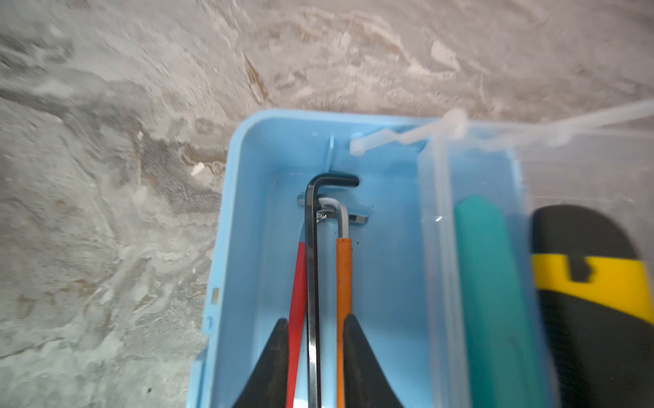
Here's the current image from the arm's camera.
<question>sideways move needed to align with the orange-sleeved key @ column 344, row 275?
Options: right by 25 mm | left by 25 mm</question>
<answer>right by 25 mm</answer>
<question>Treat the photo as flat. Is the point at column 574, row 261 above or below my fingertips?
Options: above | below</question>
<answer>above</answer>
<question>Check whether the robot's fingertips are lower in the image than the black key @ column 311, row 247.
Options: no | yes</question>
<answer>yes</answer>
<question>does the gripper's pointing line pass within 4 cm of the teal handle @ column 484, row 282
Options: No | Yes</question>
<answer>No</answer>
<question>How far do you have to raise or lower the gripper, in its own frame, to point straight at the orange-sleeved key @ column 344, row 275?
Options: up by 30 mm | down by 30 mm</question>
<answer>down by 30 mm</answer>
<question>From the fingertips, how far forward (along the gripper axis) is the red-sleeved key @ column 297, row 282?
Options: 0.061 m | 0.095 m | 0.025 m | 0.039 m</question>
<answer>0.061 m</answer>
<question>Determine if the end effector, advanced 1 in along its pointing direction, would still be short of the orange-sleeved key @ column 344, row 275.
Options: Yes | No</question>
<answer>Yes</answer>
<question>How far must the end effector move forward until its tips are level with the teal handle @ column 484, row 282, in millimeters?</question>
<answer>8 mm</answer>
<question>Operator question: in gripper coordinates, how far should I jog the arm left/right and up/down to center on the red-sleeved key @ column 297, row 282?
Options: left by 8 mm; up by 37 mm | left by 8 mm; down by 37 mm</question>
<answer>left by 8 mm; down by 37 mm</answer>
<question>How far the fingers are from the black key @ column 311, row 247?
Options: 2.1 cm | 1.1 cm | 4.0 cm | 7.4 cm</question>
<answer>7.4 cm</answer>
